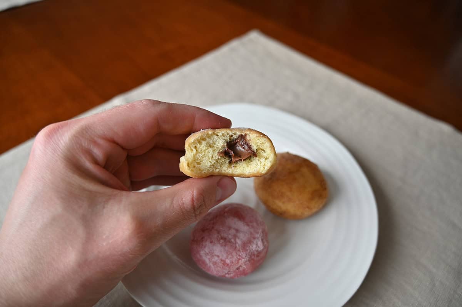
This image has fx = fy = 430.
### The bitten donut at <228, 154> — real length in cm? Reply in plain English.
Approximately 5.1cm.

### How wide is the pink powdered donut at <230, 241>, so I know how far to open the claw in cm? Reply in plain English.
Just about 4.6cm.

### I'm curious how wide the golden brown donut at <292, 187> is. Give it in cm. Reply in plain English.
I'd put it at 4.8cm.

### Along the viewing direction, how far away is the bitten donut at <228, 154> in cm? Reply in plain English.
That's 23.1cm.

